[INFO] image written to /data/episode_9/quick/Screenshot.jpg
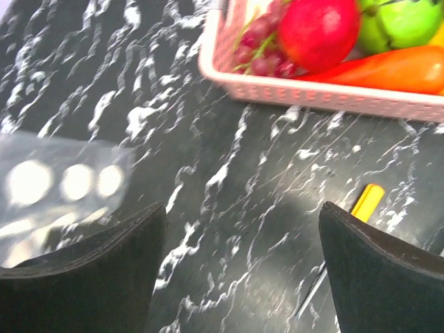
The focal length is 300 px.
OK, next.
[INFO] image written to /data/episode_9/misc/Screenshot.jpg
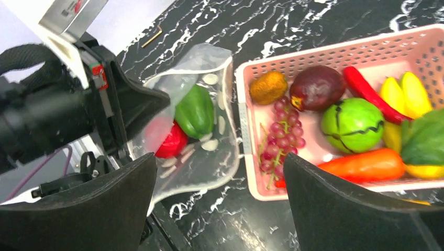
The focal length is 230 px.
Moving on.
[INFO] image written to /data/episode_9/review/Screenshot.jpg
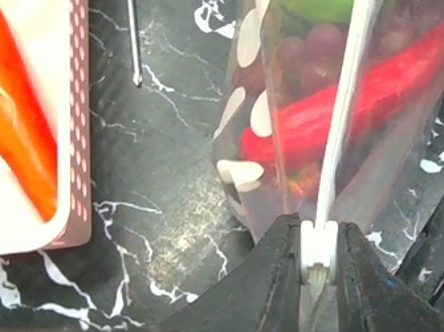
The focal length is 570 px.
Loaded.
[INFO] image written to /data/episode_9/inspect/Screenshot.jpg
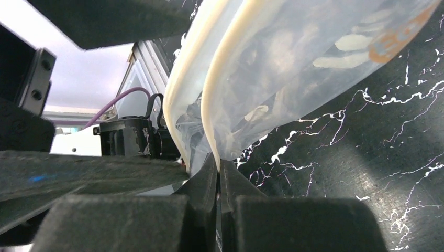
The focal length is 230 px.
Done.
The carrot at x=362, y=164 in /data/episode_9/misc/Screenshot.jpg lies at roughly thirty-one centimetres from the camera.
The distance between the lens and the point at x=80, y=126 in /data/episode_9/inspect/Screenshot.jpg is sixty-five centimetres.
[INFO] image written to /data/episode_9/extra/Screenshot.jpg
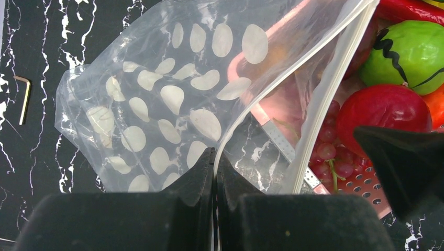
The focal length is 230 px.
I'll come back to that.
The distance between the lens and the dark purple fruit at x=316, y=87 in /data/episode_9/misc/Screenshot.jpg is thirty-three centimetres.
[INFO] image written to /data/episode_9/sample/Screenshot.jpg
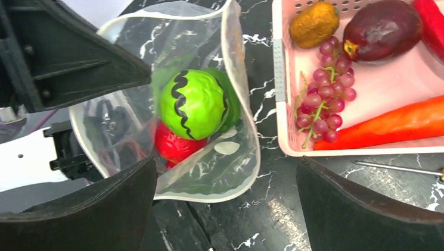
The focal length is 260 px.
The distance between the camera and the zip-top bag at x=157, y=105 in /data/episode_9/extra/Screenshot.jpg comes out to twenty-nine centimetres.
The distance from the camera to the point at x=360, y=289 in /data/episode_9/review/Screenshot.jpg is nine centimetres.
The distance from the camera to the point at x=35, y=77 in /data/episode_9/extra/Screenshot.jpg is twenty-nine centimetres.
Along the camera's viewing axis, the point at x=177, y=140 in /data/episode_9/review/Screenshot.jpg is thirty-nine centimetres out.
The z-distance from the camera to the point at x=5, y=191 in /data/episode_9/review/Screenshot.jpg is thirty-seven centimetres.
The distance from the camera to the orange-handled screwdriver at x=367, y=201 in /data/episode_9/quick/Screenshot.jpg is twenty-nine centimetres.
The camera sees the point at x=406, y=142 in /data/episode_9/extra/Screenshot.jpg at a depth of fourteen centimetres.
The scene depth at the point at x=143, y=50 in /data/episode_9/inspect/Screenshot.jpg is fifty-seven centimetres.
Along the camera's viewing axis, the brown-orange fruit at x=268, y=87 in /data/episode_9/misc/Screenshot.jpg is thirty-six centimetres out.
